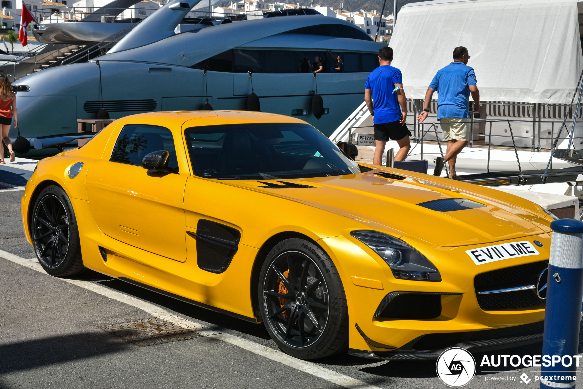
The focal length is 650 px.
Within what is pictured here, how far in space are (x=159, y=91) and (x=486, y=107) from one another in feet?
27.8

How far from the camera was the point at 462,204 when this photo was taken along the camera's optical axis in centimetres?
406

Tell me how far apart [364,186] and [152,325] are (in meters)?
1.64

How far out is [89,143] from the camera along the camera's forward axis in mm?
5430

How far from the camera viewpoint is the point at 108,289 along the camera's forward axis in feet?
16.4

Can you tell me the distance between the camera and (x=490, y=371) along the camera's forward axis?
348 cm

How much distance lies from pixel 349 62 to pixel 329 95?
64.8 inches

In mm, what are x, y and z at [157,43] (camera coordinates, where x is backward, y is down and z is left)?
(-17078, -3970, 3527)

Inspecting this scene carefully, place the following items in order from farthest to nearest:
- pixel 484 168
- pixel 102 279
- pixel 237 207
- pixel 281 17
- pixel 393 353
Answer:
pixel 281 17, pixel 484 168, pixel 102 279, pixel 237 207, pixel 393 353

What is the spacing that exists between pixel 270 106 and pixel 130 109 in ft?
14.4

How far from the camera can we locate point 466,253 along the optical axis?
335 centimetres

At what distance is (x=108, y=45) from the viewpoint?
16781 mm

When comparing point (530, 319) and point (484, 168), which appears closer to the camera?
point (530, 319)

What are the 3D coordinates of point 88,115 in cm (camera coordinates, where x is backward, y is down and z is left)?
(-1558, -189, 487)

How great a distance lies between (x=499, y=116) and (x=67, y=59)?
35.7 ft

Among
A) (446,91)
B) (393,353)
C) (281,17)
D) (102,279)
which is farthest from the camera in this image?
(281,17)

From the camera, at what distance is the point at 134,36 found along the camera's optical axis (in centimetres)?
1688

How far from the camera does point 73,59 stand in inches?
668

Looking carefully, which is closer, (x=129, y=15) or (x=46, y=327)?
(x=46, y=327)

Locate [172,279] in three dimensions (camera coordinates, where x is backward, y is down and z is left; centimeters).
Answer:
(-427, 56, 78)

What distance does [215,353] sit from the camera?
3.69 meters

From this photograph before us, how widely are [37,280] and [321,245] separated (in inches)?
113

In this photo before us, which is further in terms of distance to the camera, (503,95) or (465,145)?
(503,95)
